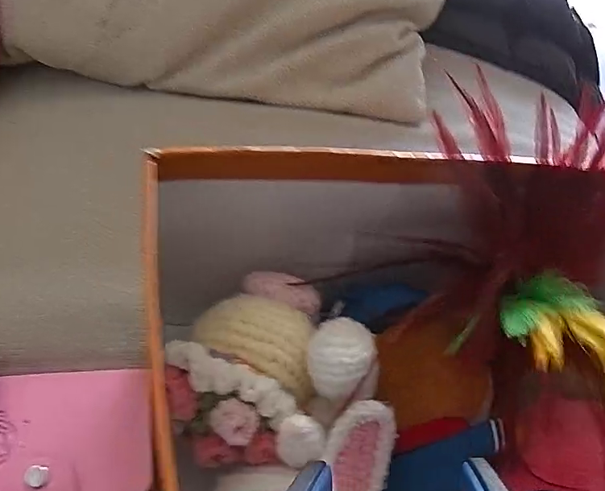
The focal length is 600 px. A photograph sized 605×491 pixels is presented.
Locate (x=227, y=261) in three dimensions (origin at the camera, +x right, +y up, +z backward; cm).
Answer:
(-3.0, -0.6, -24.0)

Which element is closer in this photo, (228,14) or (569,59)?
(228,14)

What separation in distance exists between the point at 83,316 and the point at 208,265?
89 millimetres

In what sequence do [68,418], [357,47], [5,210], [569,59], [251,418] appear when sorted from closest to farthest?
1. [251,418]
2. [68,418]
3. [5,210]
4. [357,47]
5. [569,59]

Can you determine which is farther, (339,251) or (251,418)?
(339,251)

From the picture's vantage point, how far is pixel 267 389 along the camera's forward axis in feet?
0.612

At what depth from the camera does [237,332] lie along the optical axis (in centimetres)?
20.2

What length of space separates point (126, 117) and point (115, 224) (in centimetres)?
9.6

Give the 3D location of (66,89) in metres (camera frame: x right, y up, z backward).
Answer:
(-0.171, 0.114, -0.399)

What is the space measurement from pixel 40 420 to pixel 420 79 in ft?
1.113

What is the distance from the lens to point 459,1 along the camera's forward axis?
0.522 m

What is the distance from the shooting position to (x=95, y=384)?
256 mm

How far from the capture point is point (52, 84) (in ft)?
1.313

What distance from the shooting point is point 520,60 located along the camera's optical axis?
53.5cm

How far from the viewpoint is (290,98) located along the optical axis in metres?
0.417

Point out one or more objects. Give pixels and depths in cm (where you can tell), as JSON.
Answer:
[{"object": "red feather toy", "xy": [527, 245]}, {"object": "pink card holder", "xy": [51, 446], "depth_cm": 22.6}, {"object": "orange box", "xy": [150, 245]}, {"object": "orange plush toy", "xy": [438, 381]}]

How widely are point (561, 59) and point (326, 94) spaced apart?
0.280 meters

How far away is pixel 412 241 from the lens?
250mm
